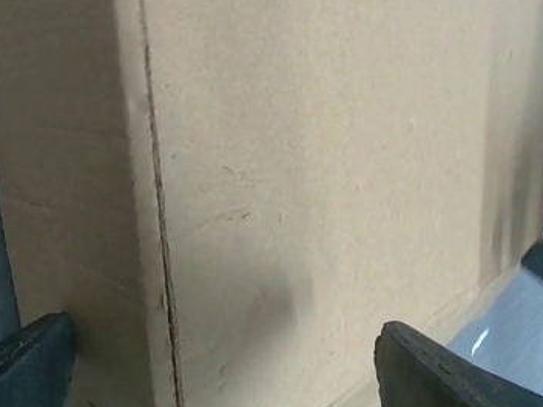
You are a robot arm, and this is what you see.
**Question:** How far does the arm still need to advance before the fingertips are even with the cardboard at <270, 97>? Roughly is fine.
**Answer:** Roughly 3 centimeters.

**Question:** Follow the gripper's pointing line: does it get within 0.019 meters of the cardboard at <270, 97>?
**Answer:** No.

